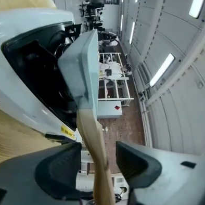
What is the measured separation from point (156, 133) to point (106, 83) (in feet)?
9.741

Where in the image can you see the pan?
[84,69]

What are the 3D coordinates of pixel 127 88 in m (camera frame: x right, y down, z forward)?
(0.956, -0.532, 2.947)

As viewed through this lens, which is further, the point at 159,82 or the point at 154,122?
the point at 154,122

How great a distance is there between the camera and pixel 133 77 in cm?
397.9

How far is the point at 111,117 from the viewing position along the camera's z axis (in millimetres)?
3011

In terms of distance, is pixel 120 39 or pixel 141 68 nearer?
pixel 141 68

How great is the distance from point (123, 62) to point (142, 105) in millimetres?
2748

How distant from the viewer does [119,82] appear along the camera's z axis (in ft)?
12.203

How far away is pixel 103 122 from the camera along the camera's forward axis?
2.988 metres

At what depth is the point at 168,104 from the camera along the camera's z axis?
6.784ft

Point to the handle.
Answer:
[96, 151]

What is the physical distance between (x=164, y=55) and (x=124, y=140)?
10.536 ft

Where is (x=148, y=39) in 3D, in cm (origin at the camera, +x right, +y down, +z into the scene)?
(183.9, -244.9, 236.1)

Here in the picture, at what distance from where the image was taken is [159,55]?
2.168 meters

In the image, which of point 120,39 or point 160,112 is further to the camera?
point 120,39

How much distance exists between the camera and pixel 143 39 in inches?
109.53

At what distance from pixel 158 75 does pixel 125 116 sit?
1.896 meters

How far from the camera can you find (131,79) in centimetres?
382.5
